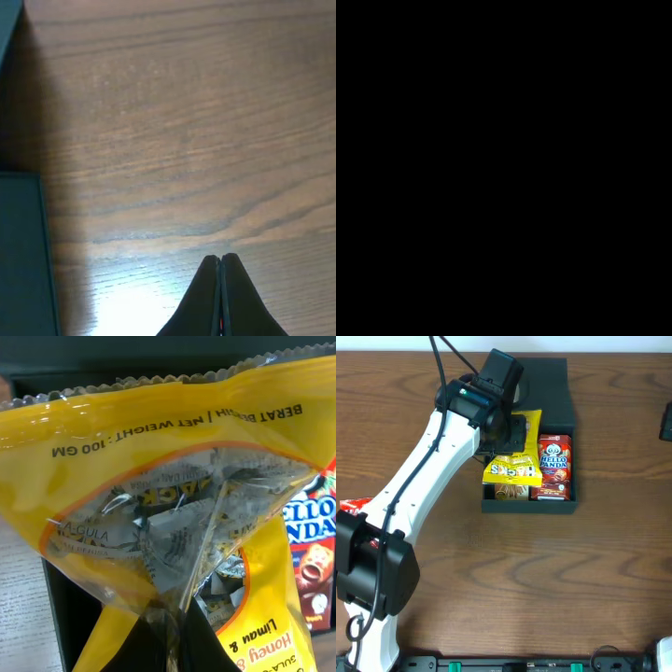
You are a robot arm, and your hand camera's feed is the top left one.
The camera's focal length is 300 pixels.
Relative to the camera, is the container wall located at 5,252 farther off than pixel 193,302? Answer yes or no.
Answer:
yes
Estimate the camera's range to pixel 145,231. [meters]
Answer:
It's 0.278 m away.
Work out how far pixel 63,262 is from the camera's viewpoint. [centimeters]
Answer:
Pixel 63,262 sits about 29.5 cm away.
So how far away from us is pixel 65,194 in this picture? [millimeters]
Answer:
Looks like 296 mm.
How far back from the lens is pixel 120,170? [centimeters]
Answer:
Pixel 120,170 sits about 28.5 cm away.
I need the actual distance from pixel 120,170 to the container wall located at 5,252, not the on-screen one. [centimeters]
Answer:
Looks like 10.6 cm.
